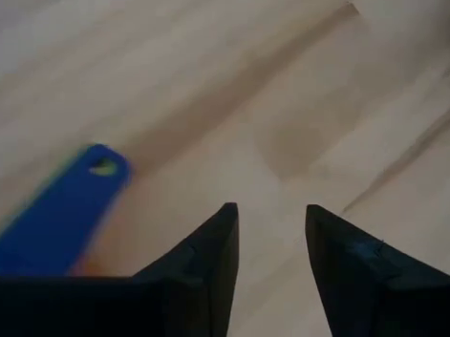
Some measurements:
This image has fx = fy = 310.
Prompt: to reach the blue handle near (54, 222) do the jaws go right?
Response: no

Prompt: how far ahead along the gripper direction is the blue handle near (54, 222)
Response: Roughly 33 mm ahead of the tips.

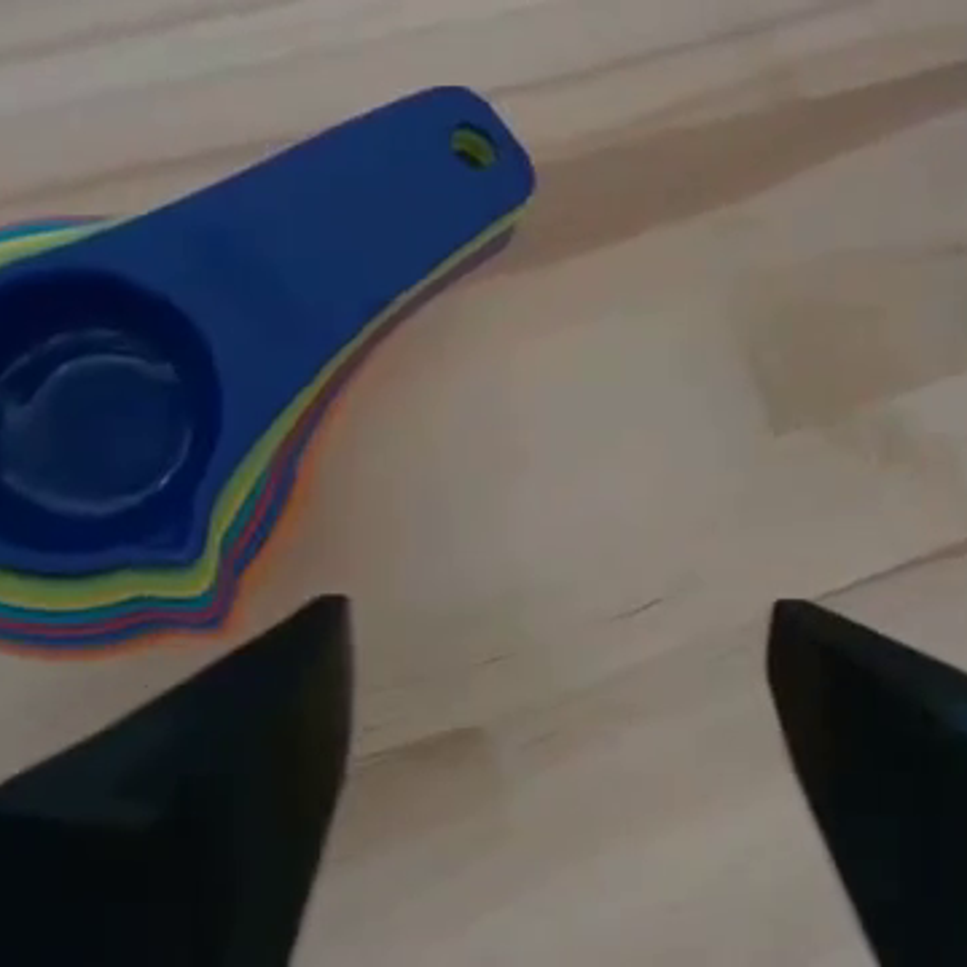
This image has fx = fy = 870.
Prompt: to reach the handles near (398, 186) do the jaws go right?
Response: no

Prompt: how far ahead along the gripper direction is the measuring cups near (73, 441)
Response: Roughly 55 mm ahead of the tips.

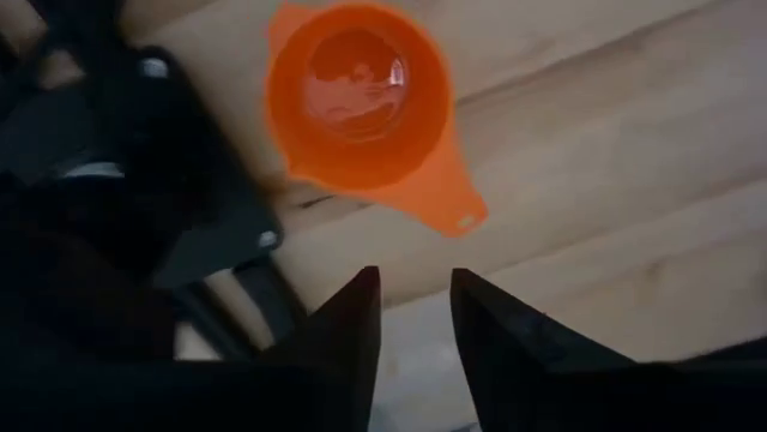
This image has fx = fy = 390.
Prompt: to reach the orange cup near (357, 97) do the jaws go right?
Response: no

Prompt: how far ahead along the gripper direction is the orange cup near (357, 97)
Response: Roughly 124 mm ahead of the tips.

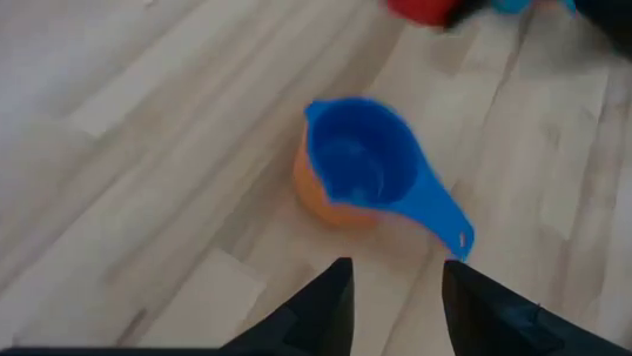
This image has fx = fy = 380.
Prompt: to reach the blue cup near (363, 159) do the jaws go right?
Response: no

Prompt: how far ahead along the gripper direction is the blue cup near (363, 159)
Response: Roughly 177 mm ahead of the tips.

